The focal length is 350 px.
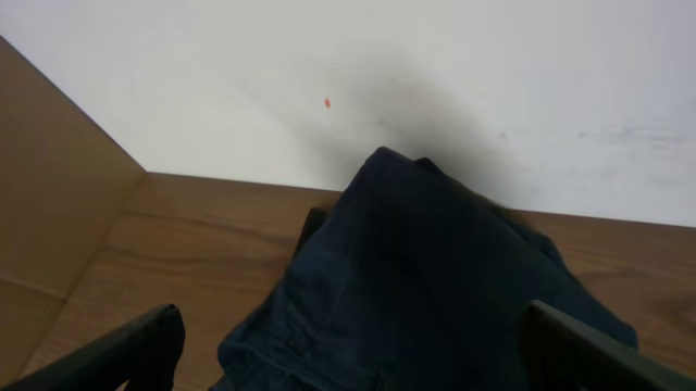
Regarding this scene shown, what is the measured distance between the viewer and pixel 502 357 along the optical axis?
0.275 meters

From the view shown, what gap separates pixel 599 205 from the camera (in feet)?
1.343

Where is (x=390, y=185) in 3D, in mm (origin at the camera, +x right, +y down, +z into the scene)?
(40, -11, 356)

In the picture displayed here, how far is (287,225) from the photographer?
0.490m

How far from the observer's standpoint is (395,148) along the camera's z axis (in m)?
0.400

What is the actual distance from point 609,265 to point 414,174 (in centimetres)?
25.4

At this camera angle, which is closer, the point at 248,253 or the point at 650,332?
the point at 650,332

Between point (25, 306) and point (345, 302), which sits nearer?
point (345, 302)

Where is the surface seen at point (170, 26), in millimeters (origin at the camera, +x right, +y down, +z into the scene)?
(-166, -155, 320)

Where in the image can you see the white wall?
(491, 75)

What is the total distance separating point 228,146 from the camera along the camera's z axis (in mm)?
466

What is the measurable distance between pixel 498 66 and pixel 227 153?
13.87 inches

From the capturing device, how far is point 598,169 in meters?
0.362

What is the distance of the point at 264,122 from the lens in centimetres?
40.8

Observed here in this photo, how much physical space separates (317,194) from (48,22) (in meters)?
0.343

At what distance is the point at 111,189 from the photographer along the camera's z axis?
1.711ft

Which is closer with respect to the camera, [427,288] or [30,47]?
[427,288]

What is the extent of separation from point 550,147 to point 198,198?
0.477 metres
